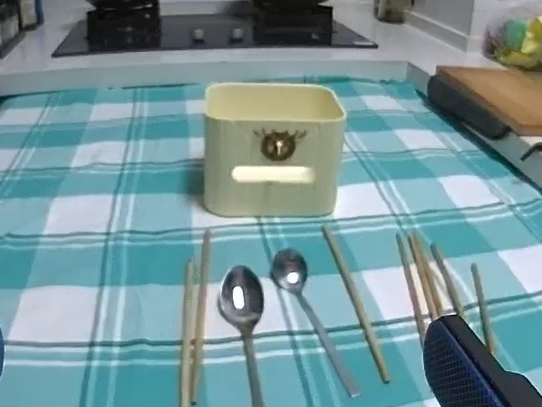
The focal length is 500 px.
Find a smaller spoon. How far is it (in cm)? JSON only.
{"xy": [288, 269], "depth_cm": 48.0}
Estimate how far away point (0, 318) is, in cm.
43.5
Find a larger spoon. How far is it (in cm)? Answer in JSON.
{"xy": [239, 295], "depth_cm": 44.4}
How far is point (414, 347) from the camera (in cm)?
40.1
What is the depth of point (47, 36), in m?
1.257
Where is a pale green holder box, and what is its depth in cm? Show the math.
Pixel: (275, 140)
Endpoints: (205, 149), (341, 151)
Size in the image = √((341 − 205)² + (151 − 149)²) = 136 px
Real size ≈ 15.4 cm
Depth = focal length × real size / size in the image = 500 × 15.4 / 136 = 56.6 cm
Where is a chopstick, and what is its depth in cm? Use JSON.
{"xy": [329, 236], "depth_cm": 55.3}
